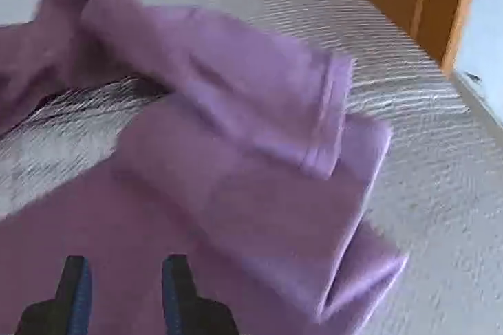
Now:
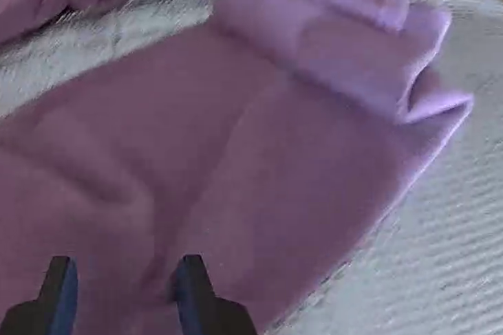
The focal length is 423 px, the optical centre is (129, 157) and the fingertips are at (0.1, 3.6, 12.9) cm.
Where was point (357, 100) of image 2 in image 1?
[275, 289]
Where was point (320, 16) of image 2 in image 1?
[237, 167]
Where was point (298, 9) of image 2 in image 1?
[212, 159]
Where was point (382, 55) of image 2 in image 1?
[308, 224]
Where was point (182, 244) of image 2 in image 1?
out of view
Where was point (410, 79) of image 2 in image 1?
[336, 262]
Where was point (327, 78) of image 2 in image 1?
[244, 264]
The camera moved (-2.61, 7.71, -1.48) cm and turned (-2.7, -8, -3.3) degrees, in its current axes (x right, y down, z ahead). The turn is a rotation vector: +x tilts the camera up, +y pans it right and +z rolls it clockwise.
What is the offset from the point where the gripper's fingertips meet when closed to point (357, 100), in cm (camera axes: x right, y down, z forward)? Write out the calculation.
Match in image 1: (275, 289)
Lens distortion: too large to triangulate
Depth by eye ≈ 17.7 cm
Right of the camera ≈ 10.7 cm
Down from the camera ≈ -2.7 cm
From the fingertips = (right, down, depth) - fingertips = (10.7, -2.7, 17.7) - (0.1, 3.6, 12.9) = (10.6, -6.3, 4.8) cm
If I closed now, would that point be between the fingertips? no
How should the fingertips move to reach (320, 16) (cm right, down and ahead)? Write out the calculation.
Match in image 1: (237, 167)
Lens distortion: too large to triangulate
Depth by eye ≈ 20.1 cm
Right of the camera ≈ 10.2 cm
Down from the camera ≈ -7.6 cm
From the fingertips = (right, down, depth) - fingertips = (10.2, -7.6, 20.1) - (0.1, 3.6, 12.9) = (10.1, -11.2, 7.2) cm
If I closed now, would that point be between the fingertips? no
